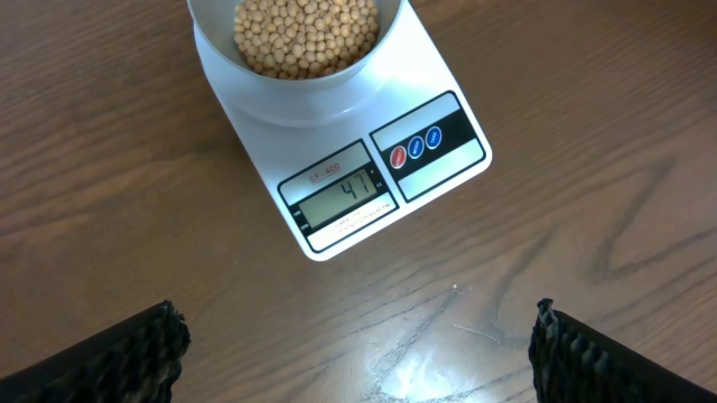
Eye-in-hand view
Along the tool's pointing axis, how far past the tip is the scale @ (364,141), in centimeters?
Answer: 17.3 centimeters.
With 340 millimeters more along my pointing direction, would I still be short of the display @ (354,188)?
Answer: No.
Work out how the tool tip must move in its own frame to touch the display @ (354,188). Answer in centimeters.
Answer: Left by 0.5 centimeters, down by 3.0 centimeters, forward by 15.9 centimeters.
